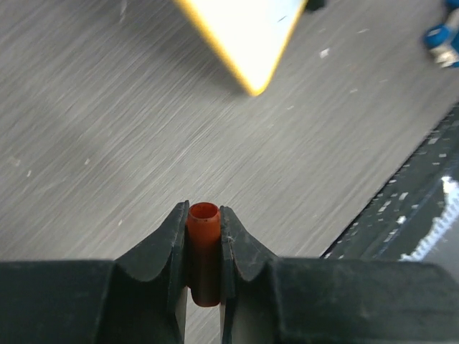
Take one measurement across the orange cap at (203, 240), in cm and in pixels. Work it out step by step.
Physical size ≈ 4.0 cm
Edges: (203, 202), (204, 307)
Size in pixels = √((204 - 203)² + (307 - 202)²) = 105 px
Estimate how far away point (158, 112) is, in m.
0.33
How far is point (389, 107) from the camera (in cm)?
41.4
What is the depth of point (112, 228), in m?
0.33
